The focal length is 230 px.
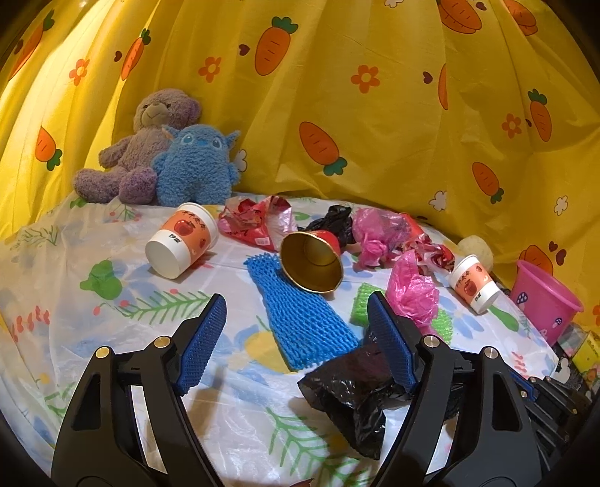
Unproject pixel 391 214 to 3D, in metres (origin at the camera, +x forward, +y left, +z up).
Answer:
(0.337, -0.148, 0.038)

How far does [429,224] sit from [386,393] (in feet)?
2.098

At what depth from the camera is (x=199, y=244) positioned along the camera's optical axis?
0.838ft

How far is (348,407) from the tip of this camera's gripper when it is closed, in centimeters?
7.0

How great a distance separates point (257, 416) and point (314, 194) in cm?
54.5

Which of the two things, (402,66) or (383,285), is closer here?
(383,285)

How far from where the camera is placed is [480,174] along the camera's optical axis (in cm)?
53.8

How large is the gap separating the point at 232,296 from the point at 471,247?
0.637m

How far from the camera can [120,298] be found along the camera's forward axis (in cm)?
18.4

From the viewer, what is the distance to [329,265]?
11.44 inches

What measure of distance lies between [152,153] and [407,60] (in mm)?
663

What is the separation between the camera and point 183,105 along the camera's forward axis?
1.582 ft

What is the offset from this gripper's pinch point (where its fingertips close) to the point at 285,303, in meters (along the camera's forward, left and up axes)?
(0.105, 0.011, -0.034)

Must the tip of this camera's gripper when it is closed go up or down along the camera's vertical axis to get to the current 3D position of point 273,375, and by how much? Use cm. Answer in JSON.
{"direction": "down", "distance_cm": 7.5}

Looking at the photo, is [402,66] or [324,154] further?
[324,154]

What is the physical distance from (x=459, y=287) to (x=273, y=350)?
30.8cm

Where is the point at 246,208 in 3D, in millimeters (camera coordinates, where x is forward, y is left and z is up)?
(385, 87, 53)

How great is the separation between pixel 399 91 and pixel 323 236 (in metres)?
0.443

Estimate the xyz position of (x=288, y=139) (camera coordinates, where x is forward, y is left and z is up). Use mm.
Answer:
(524, 19, 242)

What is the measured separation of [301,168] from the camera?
1.897 feet

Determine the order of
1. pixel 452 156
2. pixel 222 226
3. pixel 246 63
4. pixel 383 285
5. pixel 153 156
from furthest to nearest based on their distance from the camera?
1. pixel 452 156
2. pixel 153 156
3. pixel 246 63
4. pixel 222 226
5. pixel 383 285

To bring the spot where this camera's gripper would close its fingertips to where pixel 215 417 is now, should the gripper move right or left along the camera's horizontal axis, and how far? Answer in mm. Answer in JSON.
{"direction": "left", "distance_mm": 56}

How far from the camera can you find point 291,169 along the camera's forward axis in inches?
21.65

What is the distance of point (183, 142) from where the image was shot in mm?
419

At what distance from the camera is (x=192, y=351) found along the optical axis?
0.226ft

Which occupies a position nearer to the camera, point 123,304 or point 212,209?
point 123,304

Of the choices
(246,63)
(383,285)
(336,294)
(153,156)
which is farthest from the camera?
(153,156)
